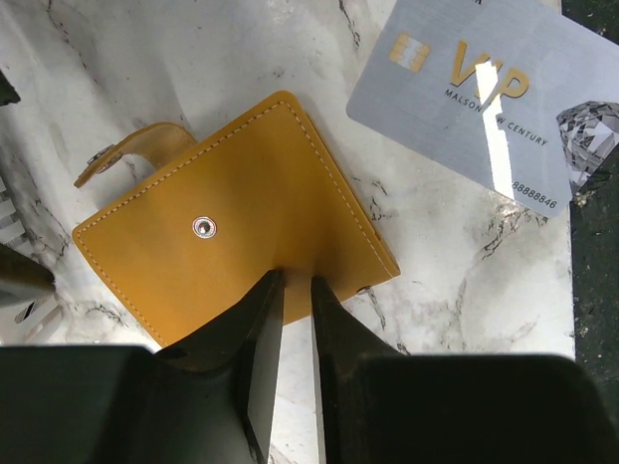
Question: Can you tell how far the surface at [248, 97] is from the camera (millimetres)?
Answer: about 138 millimeters

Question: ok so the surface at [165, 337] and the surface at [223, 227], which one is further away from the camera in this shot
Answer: the surface at [165, 337]

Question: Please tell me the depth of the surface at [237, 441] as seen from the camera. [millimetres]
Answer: about 66 millimeters

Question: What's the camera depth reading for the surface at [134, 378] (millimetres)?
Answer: about 36 millimeters

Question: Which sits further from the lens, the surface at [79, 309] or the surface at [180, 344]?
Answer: the surface at [79, 309]

